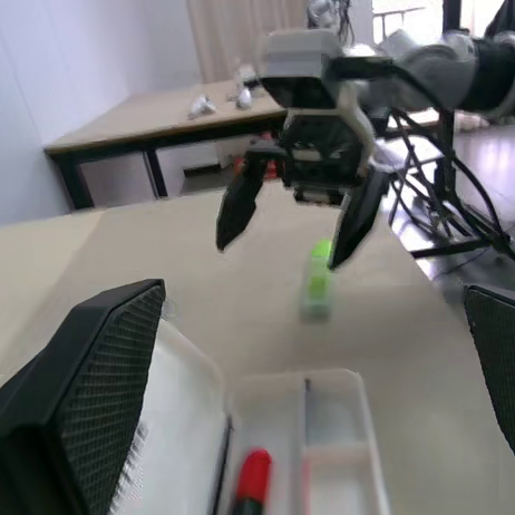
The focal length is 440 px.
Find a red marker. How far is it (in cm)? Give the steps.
Location: (252, 491)
Endpoints: (236, 490), (267, 496)
Size in pixels = √((267 - 236)² + (496 - 490)²) = 32 px
Actual size ≈ 1.6 cm
Distance from the camera = focal length · actual size / size in pixels = 440 · 1.6 / 32 = 22.0 cm
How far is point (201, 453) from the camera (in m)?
0.245
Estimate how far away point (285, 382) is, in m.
0.294
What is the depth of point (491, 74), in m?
0.335
